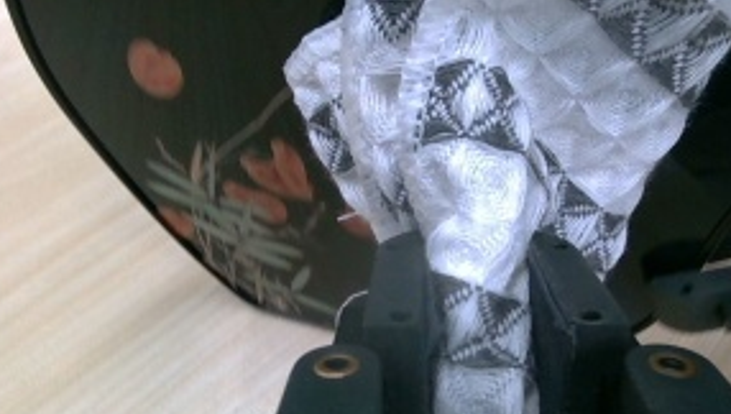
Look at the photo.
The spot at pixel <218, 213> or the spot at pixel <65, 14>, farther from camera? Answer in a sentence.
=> Of the two, the spot at pixel <218, 213> and the spot at pixel <65, 14>, the farther is the spot at pixel <218, 213>.
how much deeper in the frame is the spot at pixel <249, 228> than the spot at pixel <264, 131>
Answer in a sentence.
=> The depth offset of the spot at pixel <249, 228> relative to the spot at pixel <264, 131> is 3.5 cm.
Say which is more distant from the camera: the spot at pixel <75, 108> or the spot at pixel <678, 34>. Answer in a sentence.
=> Ranking the spot at pixel <75, 108> and the spot at pixel <678, 34> by depth, the farther comes out as the spot at pixel <75, 108>.
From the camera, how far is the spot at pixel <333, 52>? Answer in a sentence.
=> Measured from the camera, the spot at pixel <333, 52> is 9.7 cm away.
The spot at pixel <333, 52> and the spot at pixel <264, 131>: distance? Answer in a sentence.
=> Taking depth into account, the spot at pixel <333, 52> and the spot at pixel <264, 131> are 5.4 cm apart.
